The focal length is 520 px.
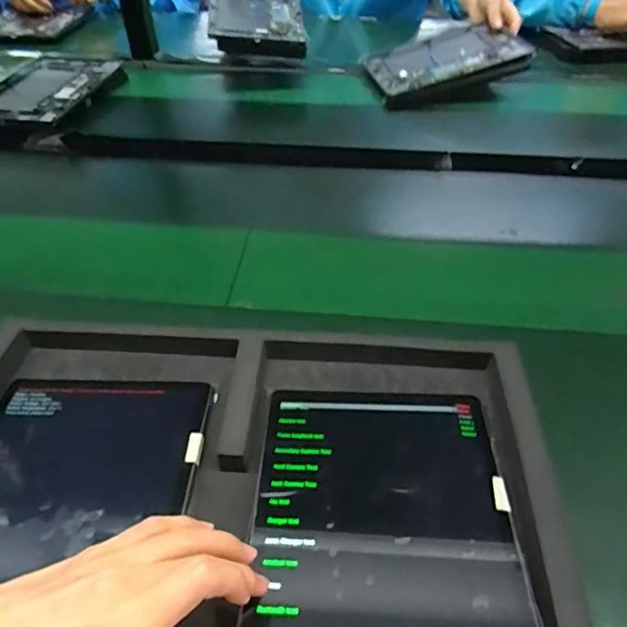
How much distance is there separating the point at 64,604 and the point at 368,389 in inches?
10.37

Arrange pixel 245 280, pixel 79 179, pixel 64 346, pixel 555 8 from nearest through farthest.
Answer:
pixel 64 346
pixel 245 280
pixel 79 179
pixel 555 8

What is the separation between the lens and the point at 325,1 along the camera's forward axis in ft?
4.069

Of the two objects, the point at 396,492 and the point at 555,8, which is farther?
the point at 555,8

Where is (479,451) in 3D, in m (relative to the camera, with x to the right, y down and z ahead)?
(0.119, 0.098, 0.371)

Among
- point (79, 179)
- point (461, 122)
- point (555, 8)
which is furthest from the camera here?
point (555, 8)

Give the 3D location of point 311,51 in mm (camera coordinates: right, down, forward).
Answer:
(-6, -653, 1293)

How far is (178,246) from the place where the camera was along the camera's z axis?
1.863 ft

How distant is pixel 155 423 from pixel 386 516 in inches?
7.04

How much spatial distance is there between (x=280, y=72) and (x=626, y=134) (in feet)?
2.038

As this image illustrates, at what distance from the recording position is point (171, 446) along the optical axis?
37.1 cm

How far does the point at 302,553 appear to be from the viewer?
1.050 ft

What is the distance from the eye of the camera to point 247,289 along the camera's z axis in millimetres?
532

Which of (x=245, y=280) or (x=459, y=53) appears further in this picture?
(x=459, y=53)

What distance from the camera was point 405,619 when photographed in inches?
11.41

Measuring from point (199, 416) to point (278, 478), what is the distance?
0.081m

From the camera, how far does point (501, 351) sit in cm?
41.8

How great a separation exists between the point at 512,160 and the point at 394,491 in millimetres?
534

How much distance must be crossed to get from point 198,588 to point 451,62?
0.904m

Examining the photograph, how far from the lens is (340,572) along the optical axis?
1.018ft

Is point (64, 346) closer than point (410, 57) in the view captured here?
Yes

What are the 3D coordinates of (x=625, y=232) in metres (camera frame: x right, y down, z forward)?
(0.392, -0.101, 0.649)

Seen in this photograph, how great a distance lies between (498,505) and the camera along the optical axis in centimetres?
34.1
